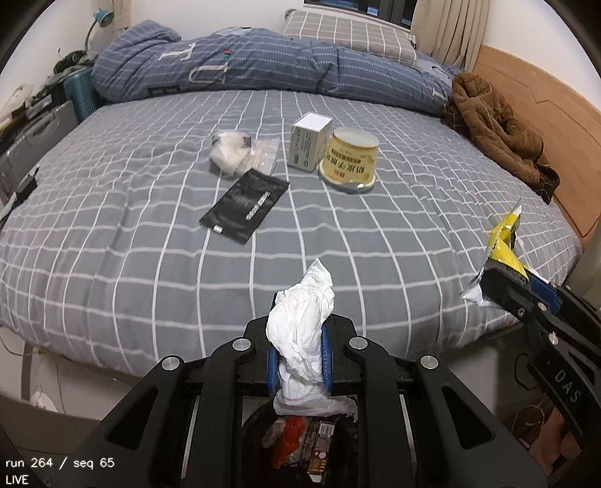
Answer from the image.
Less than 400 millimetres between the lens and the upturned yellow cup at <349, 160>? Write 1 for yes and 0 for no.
1
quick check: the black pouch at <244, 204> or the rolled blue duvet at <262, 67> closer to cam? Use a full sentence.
From the camera's viewpoint, the closer of the black pouch at <244, 204> and the rolled blue duvet at <262, 67> is the black pouch.
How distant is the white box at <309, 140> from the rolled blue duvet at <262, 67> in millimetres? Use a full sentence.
Taking depth into account, the rolled blue duvet at <262, 67> and the white box at <309, 140> are 586 millimetres apart.
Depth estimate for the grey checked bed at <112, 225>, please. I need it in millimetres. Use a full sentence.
Along the camera's viewing axis, the grey checked bed at <112, 225> is 220 millimetres out.
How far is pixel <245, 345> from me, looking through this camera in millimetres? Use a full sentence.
From the viewpoint of this photo, pixel <245, 345> is 75 millimetres away.
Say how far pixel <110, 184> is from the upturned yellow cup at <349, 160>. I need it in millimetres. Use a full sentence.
The straight-line distance between pixel <110, 184> and the upturned yellow cup at <349, 160> is 364 millimetres.
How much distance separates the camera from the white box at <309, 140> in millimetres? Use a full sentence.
The estimated depth of the white box at <309, 140> from the camera is 291 millimetres.
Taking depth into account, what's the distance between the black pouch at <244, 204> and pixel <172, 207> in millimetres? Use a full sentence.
The 3D distance between the black pouch at <244, 204> and pixel <172, 207> comes to 91 millimetres.
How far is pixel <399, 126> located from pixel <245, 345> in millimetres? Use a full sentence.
The actual distance between pixel <399, 126> and pixel <245, 345> is close to 726 millimetres.
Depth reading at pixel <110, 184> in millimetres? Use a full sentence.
Relative to the camera, pixel <110, 184> sits at a depth of 269 millimetres.
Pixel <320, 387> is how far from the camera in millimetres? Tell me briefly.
The distance between the lens and pixel <320, 387> is 78 millimetres.
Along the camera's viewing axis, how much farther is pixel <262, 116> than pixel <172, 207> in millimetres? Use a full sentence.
The front-to-back separation from pixel <172, 207> back to pixel <262, 116> is 244 millimetres.
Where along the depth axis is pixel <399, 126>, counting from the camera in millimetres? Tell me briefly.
Pixel <399, 126> has a depth from the camera of 586 millimetres.
